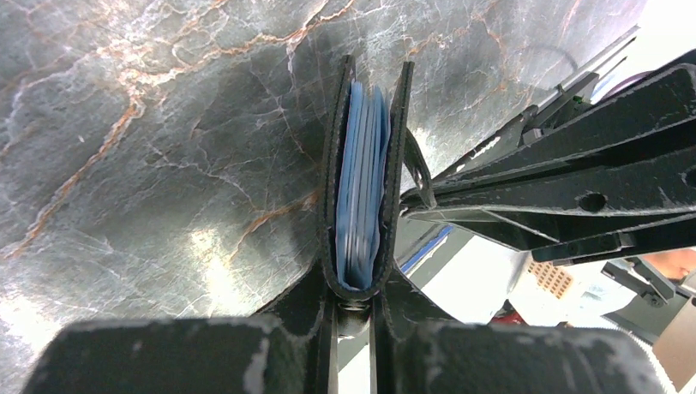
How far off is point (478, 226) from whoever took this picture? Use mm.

195 mm

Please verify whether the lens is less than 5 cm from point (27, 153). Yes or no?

no

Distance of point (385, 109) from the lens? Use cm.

10.8 cm

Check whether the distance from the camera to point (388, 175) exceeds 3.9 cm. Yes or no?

yes

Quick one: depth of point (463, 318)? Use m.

0.542 m

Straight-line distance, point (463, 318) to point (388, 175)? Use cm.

50.8 cm

